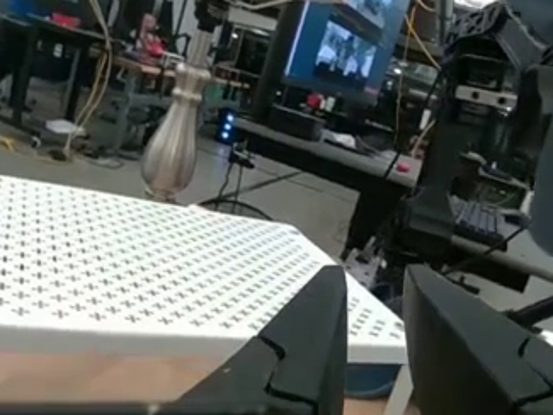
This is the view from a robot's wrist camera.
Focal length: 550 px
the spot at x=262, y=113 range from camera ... 128.0 centimeters
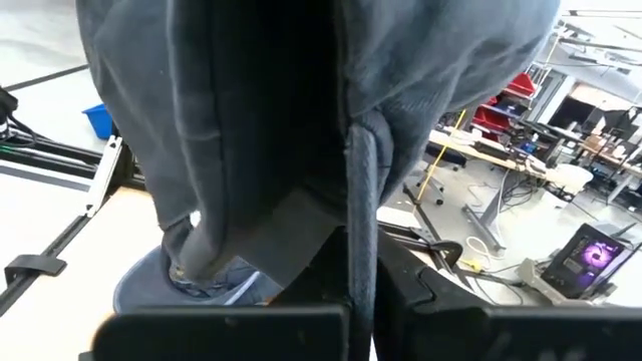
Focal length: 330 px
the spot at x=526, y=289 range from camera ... 248.9 centimeters
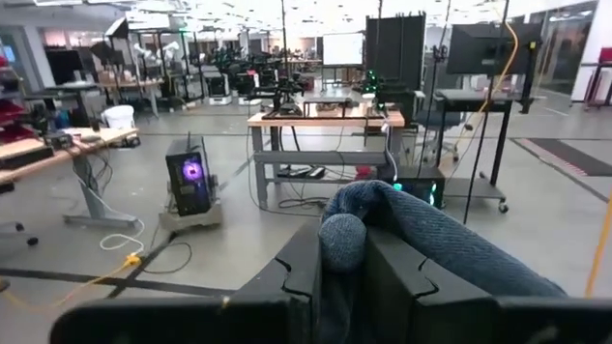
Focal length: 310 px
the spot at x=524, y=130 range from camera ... 455.5 centimeters
